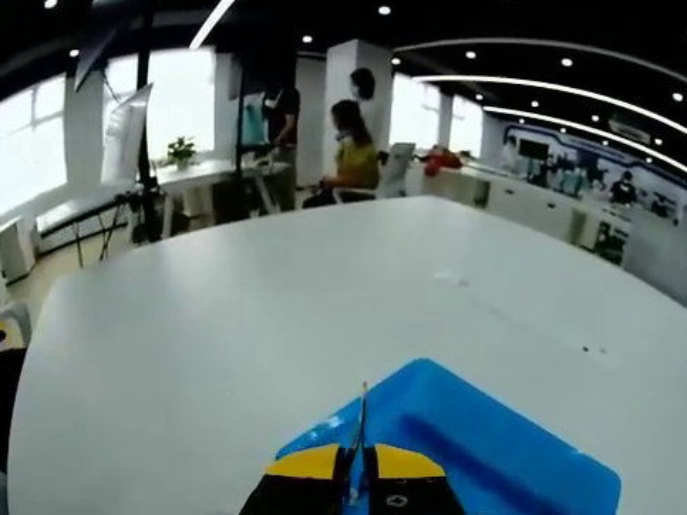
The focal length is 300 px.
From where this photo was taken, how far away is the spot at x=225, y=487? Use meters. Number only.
0.136
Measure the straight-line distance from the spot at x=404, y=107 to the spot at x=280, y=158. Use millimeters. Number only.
3791
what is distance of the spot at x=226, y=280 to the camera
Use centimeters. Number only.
39.3
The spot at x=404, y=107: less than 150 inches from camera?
no
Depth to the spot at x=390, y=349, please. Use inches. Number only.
10.8
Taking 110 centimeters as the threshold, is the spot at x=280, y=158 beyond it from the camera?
yes
